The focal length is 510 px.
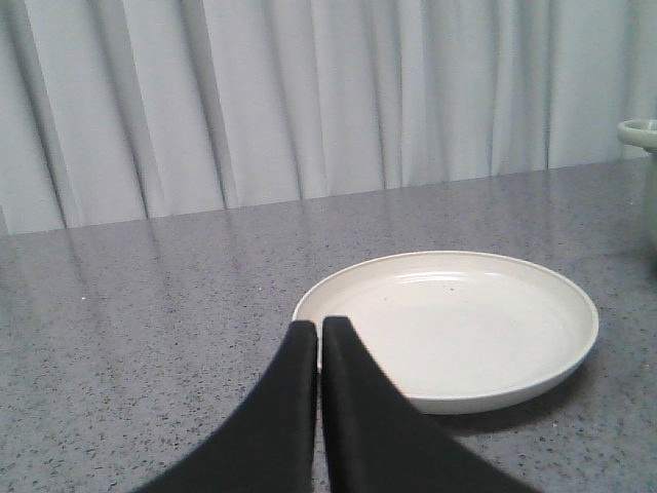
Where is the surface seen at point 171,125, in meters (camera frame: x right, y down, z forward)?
(-0.208, -0.148, 0.747)

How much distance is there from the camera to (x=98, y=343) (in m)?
0.427

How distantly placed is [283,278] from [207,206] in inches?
13.09

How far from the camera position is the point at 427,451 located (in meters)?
0.066

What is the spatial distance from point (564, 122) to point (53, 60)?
0.734 m

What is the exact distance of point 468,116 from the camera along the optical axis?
0.754m

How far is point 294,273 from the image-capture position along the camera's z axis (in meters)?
0.511

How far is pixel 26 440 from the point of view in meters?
0.319

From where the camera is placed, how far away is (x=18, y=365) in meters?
0.412

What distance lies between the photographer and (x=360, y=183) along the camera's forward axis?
778mm

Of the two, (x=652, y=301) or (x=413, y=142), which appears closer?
(x=652, y=301)

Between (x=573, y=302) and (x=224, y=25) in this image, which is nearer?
(x=573, y=302)

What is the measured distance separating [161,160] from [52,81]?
0.183 meters

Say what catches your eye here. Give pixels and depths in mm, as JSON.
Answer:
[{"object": "empty white plate", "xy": [452, 329], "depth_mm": 357}]

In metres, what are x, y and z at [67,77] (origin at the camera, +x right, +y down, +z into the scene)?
(-0.351, -0.213, 0.730)

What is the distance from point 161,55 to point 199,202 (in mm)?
219

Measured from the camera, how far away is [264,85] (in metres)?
0.730

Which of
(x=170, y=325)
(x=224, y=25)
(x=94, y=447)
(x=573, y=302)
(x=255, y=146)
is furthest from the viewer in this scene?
(x=255, y=146)
